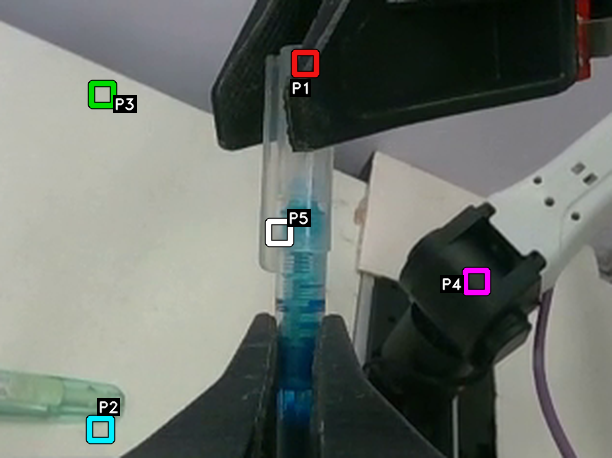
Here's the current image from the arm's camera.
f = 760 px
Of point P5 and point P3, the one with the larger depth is point P3.
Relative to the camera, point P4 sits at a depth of four hundred seventy millimetres.
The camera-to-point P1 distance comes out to one hundred forty millimetres.
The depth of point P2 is four hundred fifty millimetres.
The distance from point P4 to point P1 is three hundred fifty-two millimetres.
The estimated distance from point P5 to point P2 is three hundred fifty-eight millimetres.
